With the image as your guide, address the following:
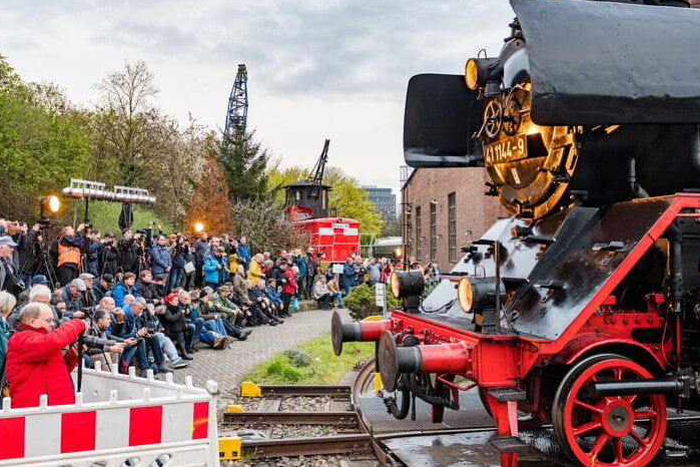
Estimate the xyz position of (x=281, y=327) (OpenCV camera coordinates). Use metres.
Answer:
(-1.58, 2.15, 14.32)

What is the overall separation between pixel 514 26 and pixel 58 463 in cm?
470

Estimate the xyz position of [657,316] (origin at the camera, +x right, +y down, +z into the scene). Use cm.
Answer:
(230, 61, 477)

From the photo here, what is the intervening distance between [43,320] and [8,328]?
1.44 m

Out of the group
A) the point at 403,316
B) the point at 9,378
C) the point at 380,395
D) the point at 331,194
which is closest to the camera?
the point at 9,378

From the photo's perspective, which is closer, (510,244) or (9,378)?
(9,378)

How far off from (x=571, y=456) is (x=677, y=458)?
1.24 meters

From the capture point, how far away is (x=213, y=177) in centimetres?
2636

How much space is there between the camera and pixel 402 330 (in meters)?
5.77

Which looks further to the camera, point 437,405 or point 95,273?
point 95,273

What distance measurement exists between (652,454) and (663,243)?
1535 millimetres

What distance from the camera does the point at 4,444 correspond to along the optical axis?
2868 mm

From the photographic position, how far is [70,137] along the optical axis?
2619cm

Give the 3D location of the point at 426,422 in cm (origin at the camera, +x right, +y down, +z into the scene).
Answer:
(73, 182, 610)

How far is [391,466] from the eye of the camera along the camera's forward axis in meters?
4.93

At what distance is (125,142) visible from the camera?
2859 cm

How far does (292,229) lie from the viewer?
936 inches

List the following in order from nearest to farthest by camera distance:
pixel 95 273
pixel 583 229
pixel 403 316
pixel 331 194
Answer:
1. pixel 583 229
2. pixel 403 316
3. pixel 95 273
4. pixel 331 194

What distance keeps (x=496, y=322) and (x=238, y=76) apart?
142 ft

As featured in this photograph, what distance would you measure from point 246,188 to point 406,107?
20.3m

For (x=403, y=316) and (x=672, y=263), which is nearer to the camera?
(x=672, y=263)

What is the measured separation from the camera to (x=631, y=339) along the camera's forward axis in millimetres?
4727

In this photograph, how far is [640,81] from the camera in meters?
4.27
